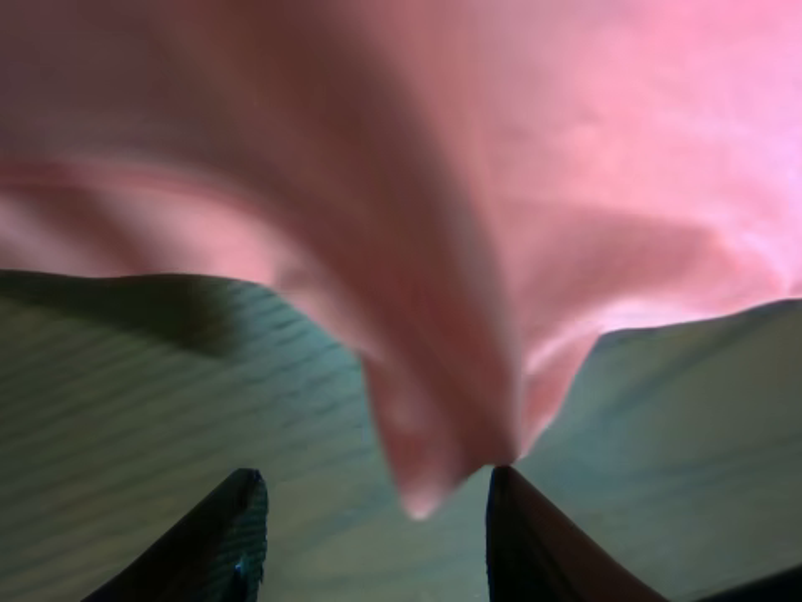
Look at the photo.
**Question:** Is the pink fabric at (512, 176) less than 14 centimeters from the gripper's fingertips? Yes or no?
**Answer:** Yes

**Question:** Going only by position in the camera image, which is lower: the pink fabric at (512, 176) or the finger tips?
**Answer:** The finger tips

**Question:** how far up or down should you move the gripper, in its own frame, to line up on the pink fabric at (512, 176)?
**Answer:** Up: 5.0 centimeters

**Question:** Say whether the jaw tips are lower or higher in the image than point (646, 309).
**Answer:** Lower

